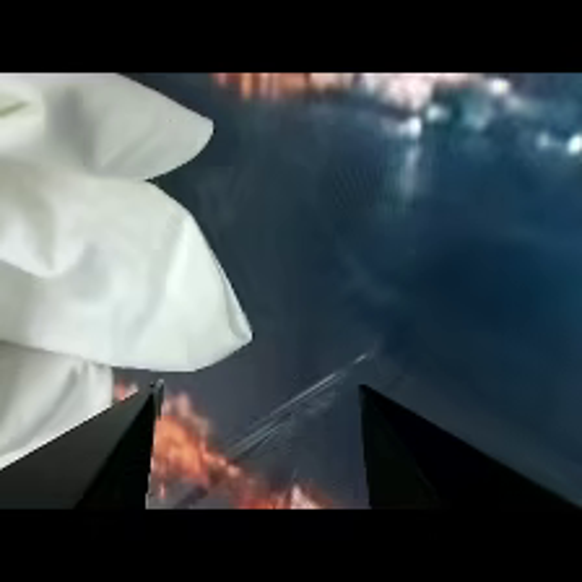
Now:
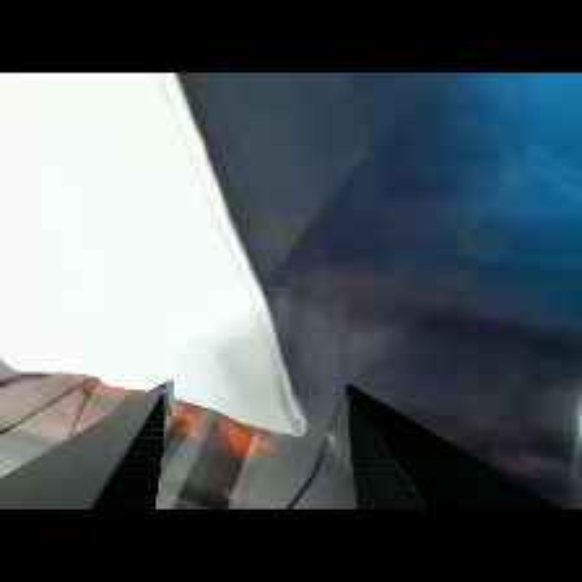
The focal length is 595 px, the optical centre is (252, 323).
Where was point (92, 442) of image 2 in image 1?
on the gripper
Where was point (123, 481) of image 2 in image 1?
on the gripper
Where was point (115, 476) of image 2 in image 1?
on the gripper
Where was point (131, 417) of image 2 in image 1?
on the gripper
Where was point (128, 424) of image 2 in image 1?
on the gripper
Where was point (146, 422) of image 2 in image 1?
on the gripper
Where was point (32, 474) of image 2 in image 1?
on the gripper
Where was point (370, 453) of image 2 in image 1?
on the gripper
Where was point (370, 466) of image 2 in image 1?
on the gripper
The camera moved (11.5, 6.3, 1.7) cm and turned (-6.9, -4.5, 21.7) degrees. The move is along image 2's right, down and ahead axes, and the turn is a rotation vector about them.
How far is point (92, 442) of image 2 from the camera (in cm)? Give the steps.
Same point in image 1: it moves with the camera, so can't triangulate
Depth by eye ≈ 14.7 cm
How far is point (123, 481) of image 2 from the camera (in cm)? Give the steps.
Same point in image 1: it moves with the camera, so can't triangulate
Depth by eye ≈ 14.9 cm
